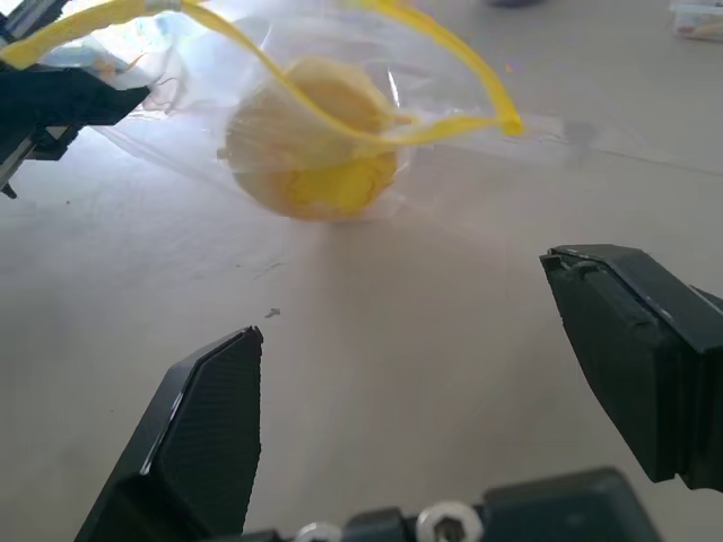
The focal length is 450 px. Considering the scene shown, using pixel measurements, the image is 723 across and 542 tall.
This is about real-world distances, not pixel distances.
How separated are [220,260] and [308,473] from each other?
133 millimetres

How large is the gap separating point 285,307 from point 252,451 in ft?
0.400

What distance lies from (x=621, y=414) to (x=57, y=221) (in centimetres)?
33.8

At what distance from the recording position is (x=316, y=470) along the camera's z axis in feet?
0.472

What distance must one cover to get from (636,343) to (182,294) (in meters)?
0.208

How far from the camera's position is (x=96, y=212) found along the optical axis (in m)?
0.298

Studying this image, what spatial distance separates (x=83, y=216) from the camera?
29.8 cm

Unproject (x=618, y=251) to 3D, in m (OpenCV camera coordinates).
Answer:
(0.046, -0.003, 0.077)

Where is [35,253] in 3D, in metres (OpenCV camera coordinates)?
(-0.200, -0.011, 0.275)

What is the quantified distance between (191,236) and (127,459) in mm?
213

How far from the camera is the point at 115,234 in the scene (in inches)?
10.87

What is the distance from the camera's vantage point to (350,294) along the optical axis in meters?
0.205

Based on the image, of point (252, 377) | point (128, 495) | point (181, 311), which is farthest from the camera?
point (181, 311)

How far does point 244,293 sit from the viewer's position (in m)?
0.219

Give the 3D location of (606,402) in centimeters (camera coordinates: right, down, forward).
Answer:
(4.3, 2.3, 7.7)

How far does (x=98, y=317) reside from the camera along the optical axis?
22.5 centimetres

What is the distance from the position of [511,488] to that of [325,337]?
0.477 feet

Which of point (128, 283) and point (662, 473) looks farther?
point (128, 283)

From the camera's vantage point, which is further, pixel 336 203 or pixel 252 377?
pixel 336 203

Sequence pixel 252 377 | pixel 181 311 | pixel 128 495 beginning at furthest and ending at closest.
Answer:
pixel 181 311 → pixel 252 377 → pixel 128 495

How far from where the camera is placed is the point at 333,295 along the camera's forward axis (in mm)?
206

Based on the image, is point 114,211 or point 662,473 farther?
point 114,211

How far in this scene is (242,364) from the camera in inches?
3.71
